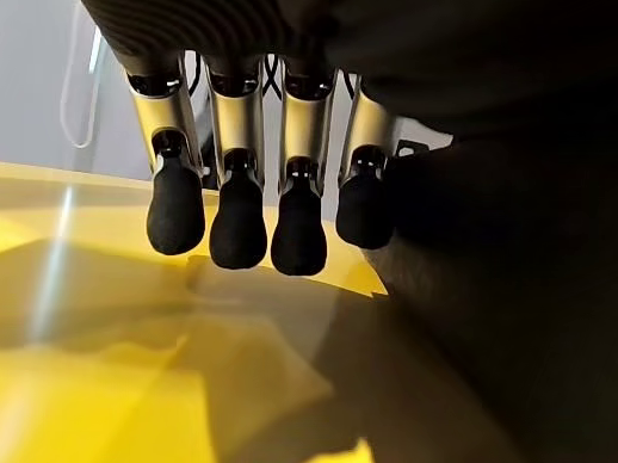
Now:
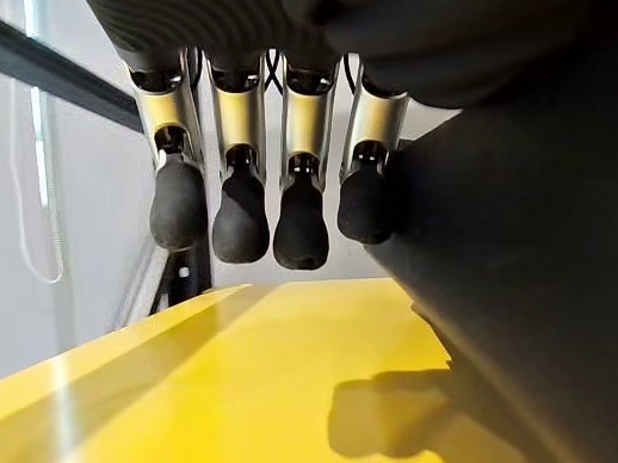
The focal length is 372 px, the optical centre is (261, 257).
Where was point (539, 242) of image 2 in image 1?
on the gripper
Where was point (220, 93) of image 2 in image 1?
on the gripper
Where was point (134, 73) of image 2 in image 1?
on the gripper
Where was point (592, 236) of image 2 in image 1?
on the gripper
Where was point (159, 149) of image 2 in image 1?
on the gripper
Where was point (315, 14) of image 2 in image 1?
on the gripper
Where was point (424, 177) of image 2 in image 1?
on the gripper
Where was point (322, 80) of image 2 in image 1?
on the gripper
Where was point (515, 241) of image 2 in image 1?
on the gripper
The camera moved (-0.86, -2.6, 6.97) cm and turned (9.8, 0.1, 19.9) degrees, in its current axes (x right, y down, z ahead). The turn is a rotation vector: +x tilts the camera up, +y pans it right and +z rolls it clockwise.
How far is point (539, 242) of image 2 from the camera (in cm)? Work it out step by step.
Same point in image 1: it moves with the camera, so can't triangulate
Estimated depth ≈ 7.1 cm
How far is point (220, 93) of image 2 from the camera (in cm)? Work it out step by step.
Same point in image 1: it moves with the camera, so can't triangulate
Estimated depth ≈ 12.0 cm
